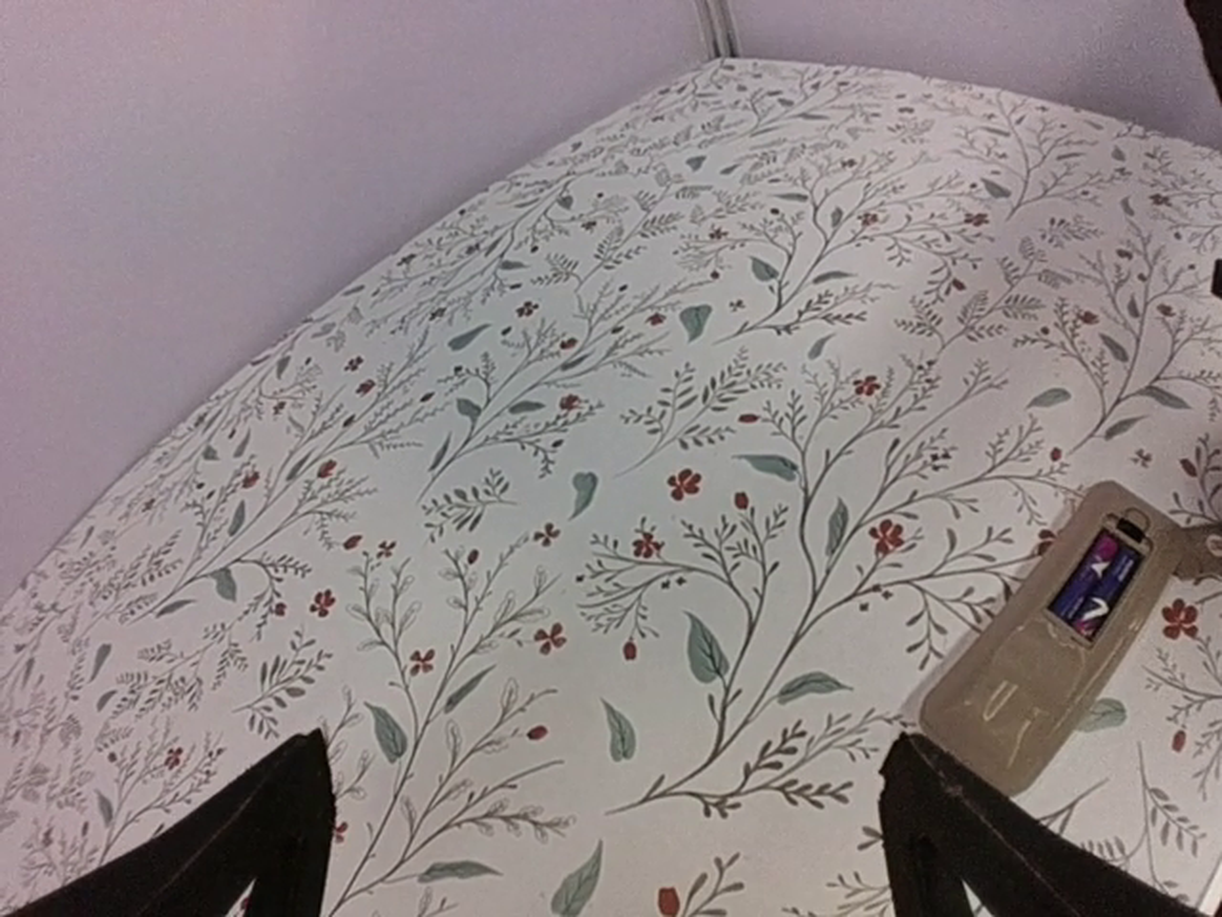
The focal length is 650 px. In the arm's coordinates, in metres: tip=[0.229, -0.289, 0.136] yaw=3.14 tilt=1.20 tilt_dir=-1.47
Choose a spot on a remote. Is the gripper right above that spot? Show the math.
Remote: at (1051, 660)
Where the gripper would land: (715, 863)
Offset right in the image ≈ 0.123 m
Offset up in the image ≈ 0.042 m
Image right, in the arm's axes = (cos(yaw), sin(yaw)) = (cos(3.14), sin(3.14)) = (-1.000, 0.002)
Image up, in the arm's axes = (-sin(yaw), cos(yaw)) = (-0.002, -1.000)
Move = offset right × image right + offset up × image up = 0.123 × (-1.000, 0.002) + 0.042 × (-0.002, -1.000) = (-0.123, -0.042) m
New position = tip + move = (0.229, -0.289) + (-0.123, -0.042) = (0.106, -0.331) m
Length of the move = √((-0.123)² + (-0.042)²) = 0.130 m
Lined up (within 0.02 m)? 0.130 ≥ 0.02, so no
